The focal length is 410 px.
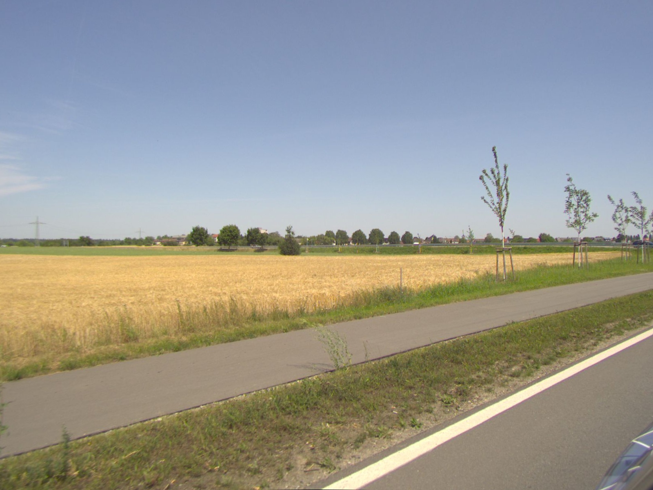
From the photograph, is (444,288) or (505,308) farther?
(444,288)

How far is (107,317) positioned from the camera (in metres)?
8.97

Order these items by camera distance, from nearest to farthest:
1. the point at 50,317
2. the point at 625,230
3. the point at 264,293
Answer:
the point at 50,317
the point at 264,293
the point at 625,230

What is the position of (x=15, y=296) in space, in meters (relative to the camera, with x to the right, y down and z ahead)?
(-11.45, 1.82, 14.75)

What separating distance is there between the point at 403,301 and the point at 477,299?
2.70 m

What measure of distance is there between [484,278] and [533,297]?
21.8ft

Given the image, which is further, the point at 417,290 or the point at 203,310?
the point at 417,290

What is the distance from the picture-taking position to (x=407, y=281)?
15292 mm

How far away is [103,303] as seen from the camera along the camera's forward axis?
1061 cm

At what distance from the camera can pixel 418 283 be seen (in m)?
16.0

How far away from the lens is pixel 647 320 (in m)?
7.49

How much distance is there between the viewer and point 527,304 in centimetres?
1250

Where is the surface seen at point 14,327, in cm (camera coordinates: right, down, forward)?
(-635, 162, 815)

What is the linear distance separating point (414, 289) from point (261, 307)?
660 centimetres

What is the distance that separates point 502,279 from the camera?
19108 millimetres

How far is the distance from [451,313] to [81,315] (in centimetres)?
938

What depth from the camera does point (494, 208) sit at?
20415mm

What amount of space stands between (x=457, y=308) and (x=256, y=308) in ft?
19.6

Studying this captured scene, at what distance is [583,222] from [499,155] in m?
9.77

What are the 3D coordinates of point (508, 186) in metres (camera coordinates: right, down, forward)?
(8.62, -2.67, 19.27)

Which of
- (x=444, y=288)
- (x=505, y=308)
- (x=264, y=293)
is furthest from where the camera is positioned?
(x=444, y=288)

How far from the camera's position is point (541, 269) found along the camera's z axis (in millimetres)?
22396

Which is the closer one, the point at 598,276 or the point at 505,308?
the point at 505,308
